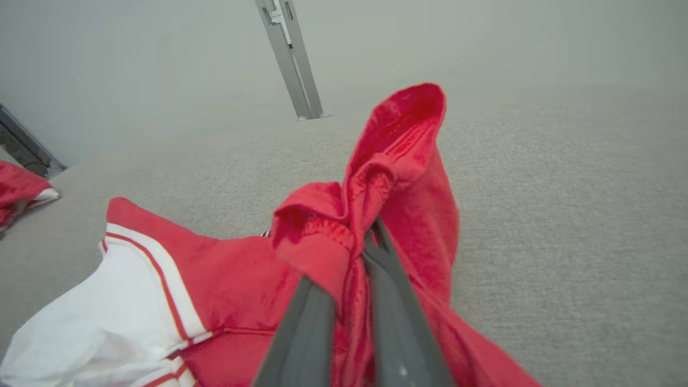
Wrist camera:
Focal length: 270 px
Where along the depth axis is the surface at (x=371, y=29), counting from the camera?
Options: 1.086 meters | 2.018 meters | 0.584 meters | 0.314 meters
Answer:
0.584 meters
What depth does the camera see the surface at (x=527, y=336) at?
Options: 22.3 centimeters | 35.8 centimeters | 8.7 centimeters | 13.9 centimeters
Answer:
13.9 centimeters
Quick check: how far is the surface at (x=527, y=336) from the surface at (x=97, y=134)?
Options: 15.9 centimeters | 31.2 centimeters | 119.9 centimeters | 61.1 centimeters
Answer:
119.9 centimeters
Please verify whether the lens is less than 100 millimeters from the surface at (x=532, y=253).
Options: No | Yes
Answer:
No
